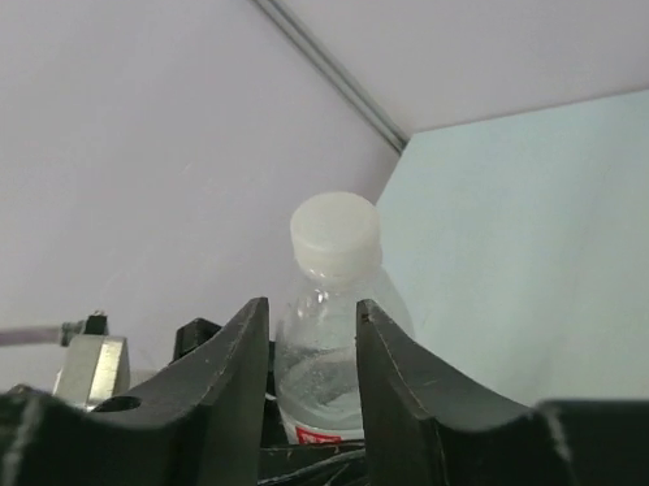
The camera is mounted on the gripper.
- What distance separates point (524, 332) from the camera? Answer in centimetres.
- It's 61.3 centimetres away.
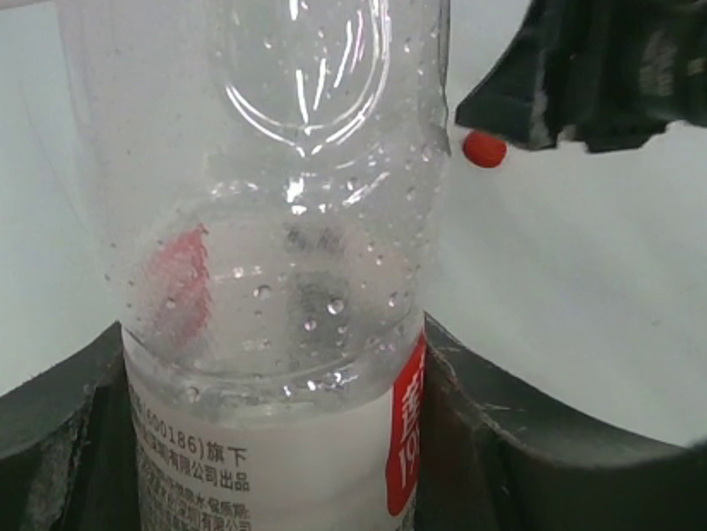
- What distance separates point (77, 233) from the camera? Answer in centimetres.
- It's 50.5 centimetres away.
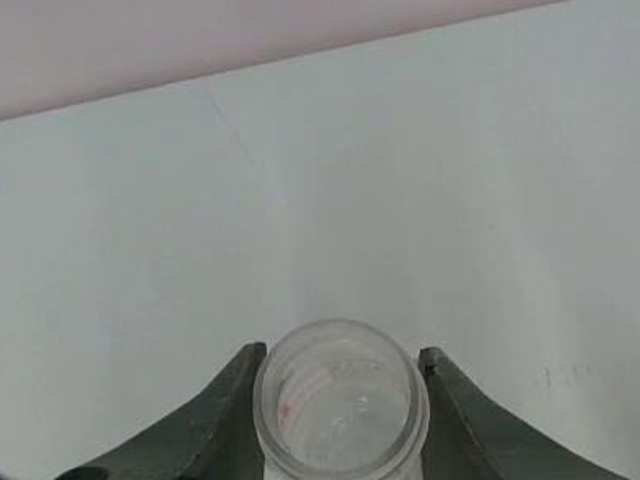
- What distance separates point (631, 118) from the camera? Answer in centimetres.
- It's 37.1 centimetres away.
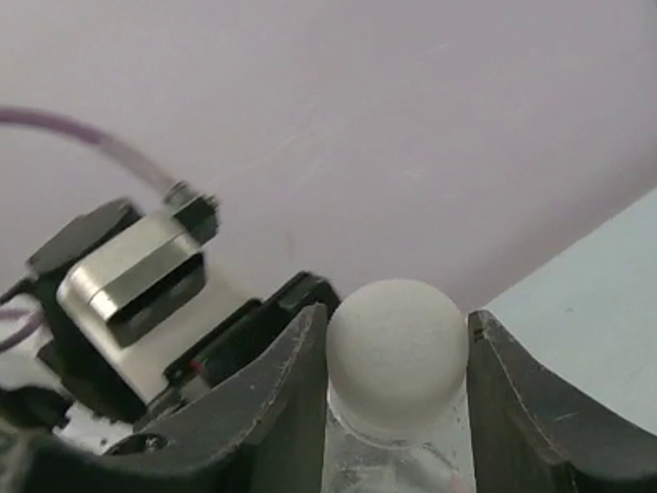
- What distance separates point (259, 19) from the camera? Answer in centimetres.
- It's 73.2 centimetres away.
